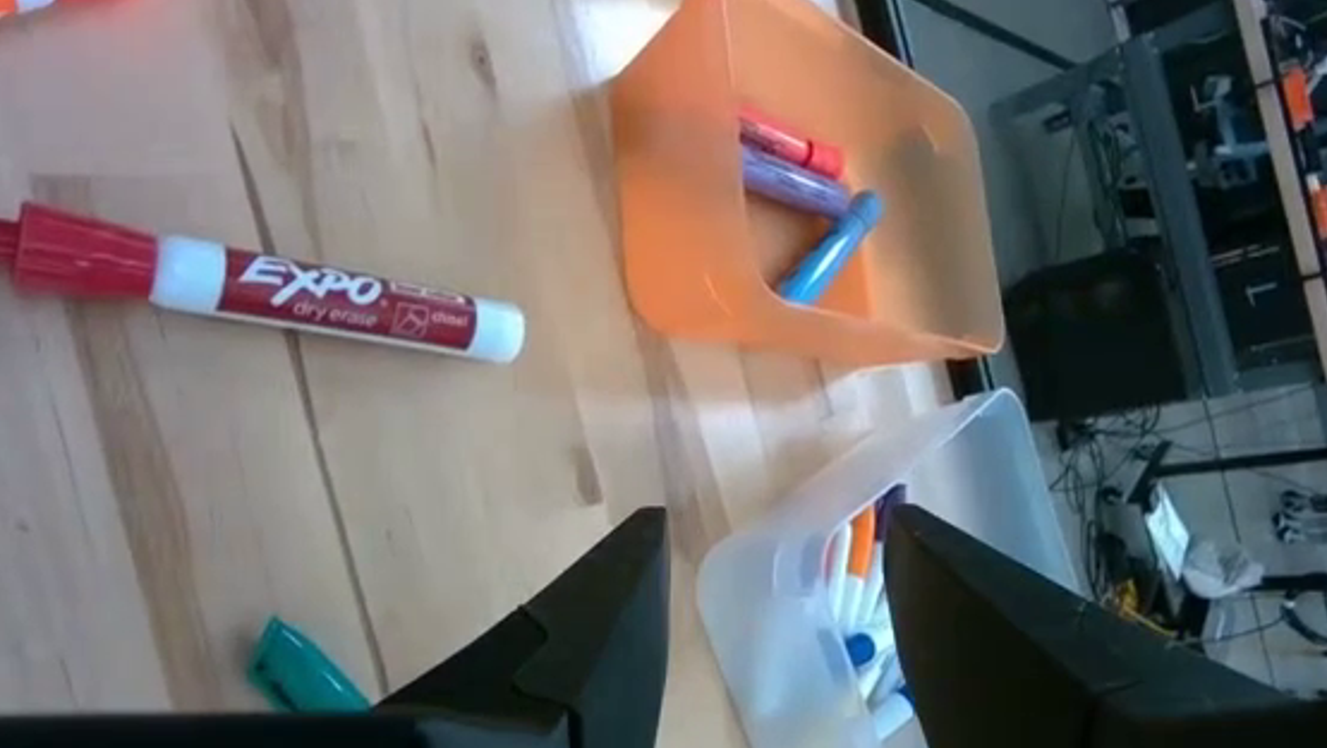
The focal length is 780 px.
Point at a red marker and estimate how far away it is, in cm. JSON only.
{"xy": [77, 255], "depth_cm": 16.1}
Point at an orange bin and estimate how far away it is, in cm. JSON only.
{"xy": [863, 327], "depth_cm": 28.5}
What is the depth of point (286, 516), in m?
0.195
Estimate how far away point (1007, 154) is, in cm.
272.1
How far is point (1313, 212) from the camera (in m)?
2.217
